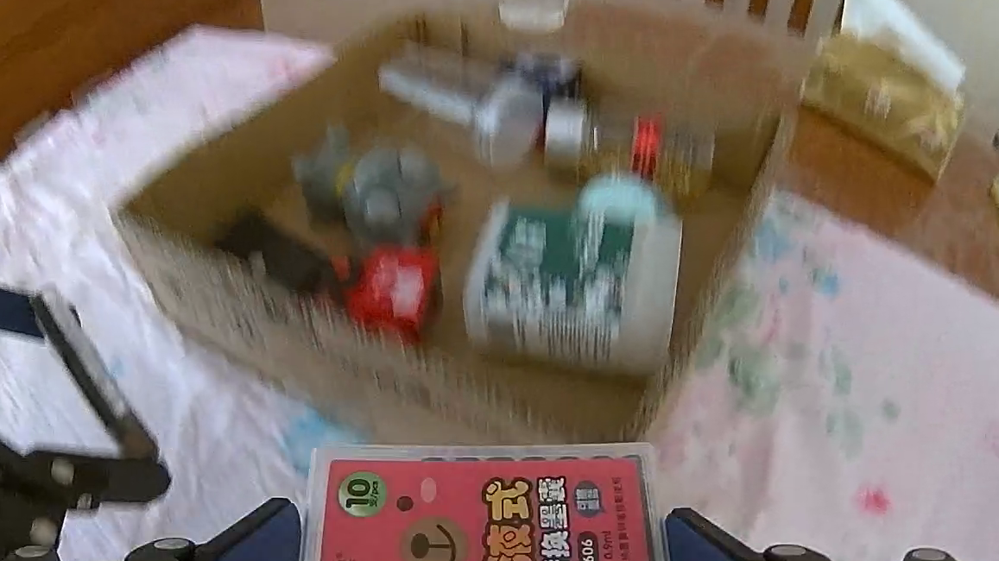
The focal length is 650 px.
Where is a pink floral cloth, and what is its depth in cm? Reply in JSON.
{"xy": [861, 408], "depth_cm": 28.1}
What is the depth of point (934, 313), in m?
0.316
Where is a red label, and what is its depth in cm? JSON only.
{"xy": [429, 548], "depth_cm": 13.1}
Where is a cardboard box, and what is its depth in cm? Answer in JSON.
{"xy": [444, 392], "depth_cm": 20.3}
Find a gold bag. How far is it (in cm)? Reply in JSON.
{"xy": [861, 85], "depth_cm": 39.9}
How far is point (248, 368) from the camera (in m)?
0.297
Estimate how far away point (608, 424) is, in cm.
26.5
